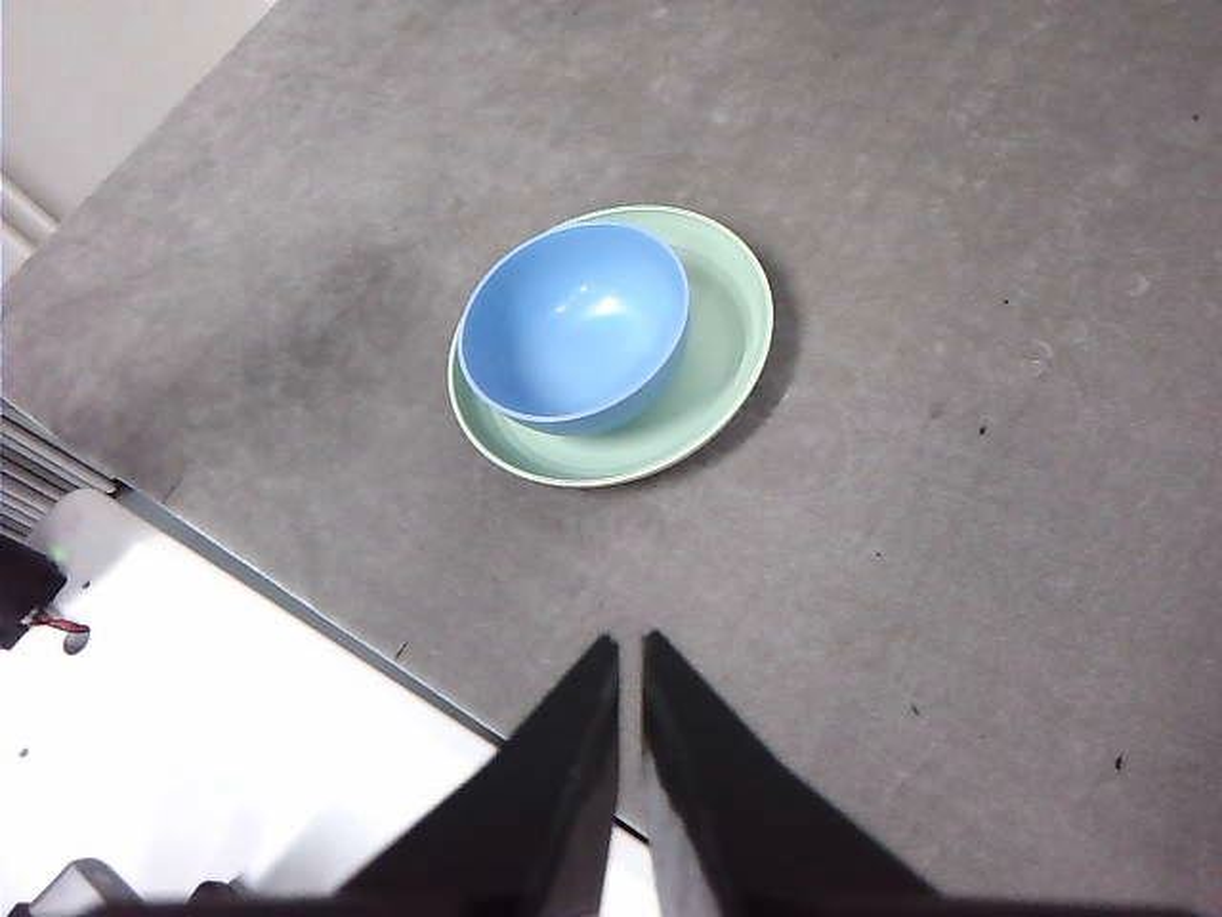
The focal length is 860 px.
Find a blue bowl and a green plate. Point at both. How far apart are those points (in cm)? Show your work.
Blue bowl: at (569, 333), depth ≈ 52.8 cm
Green plate: at (722, 358), depth ≈ 49.4 cm
Difference in the image plane ≈ 9.2 cm
Depth difference = 52.8 - 49.4 = 3.4 cm
Distance = √(difference in the image plane² + depth difference²) = √(9.2² + 3.4²) = 9.8 cm
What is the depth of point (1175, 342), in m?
0.436
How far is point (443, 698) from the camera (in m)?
0.452
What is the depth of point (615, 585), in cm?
45.4
